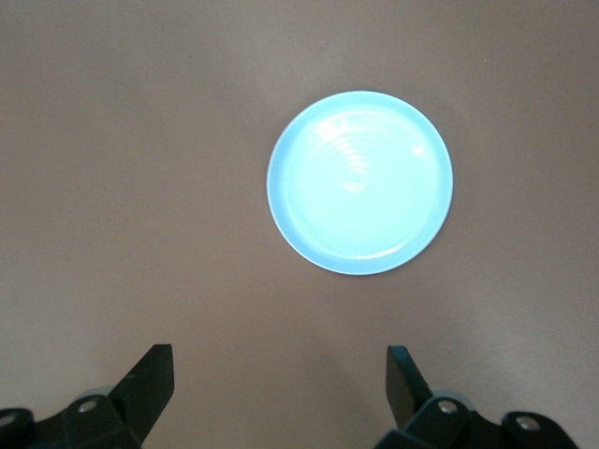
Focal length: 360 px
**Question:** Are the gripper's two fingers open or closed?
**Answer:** Open

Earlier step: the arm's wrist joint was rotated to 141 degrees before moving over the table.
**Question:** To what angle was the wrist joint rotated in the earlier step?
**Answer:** 141 degrees

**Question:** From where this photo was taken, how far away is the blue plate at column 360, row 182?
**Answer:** 38.0 cm

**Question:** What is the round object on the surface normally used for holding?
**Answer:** Food

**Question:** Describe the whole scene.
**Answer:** A round, light blue plate with a shiny surface lies on a plain brownish surface. The two black fingers of a gripper reach in from the bottom left and bottom right corners. Nothing else is in view.

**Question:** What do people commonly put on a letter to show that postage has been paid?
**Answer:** A postage stamp

